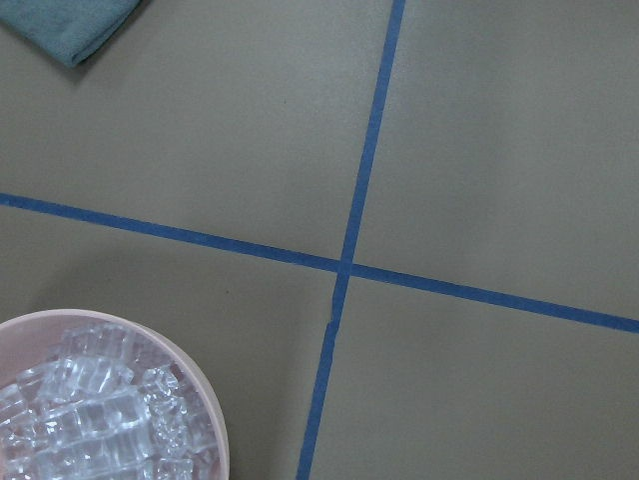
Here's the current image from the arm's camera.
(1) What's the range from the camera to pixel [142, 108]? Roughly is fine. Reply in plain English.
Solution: From the viewpoint of this photo, pixel [142, 108] is 39 cm away.
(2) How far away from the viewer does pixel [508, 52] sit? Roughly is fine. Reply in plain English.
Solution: In this image, the depth of pixel [508, 52] is roughly 39 cm.
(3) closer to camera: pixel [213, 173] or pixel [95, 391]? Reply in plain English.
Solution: The nearer to the camera, of pixel [213, 173] and pixel [95, 391], is pixel [95, 391].
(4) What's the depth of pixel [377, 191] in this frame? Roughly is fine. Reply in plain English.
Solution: The distance from the camera to pixel [377, 191] is 38 cm.
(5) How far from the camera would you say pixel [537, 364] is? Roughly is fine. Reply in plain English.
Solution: The camera sees pixel [537, 364] at a depth of 36 cm.
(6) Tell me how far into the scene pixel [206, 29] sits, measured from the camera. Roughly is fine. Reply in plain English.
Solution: The depth of pixel [206, 29] is 40 cm.
